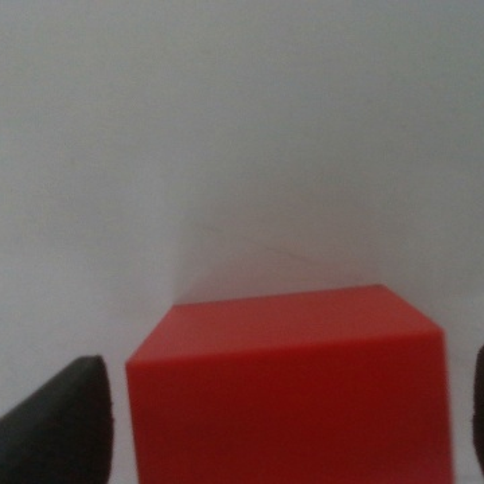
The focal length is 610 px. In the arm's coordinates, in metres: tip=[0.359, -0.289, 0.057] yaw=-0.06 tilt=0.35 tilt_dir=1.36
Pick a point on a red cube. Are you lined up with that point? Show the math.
Red cube: pixel (285, 397)
Spot straight below the gripper: (305, 391)
Offset right in the picture ≈ -0.005 m
Offset up in the picture ≈ 0.004 m
Picture right, in the arm's axes = (cos(yaw), sin(yaw)) = (cos(-0.06), sin(-0.06)) = (0.998, -0.060)
Picture up, in the arm's axes = (-sin(yaw), cos(yaw)) = (0.060, 0.998)
Move = offset right · picture right + offset up · picture up = -0.005 · (0.998, -0.060) + 0.004 · (0.060, 0.998) = (-0.005, 0.004) m
Target = tip + move = (0.359, -0.289) + (-0.005, 0.004) = (0.354, -0.285) m
Distance to move = √((-0.005)² + 0.004²) = 0.006 m
Lined up (within 0.02 m)? 0.006 < 0.02, so yes
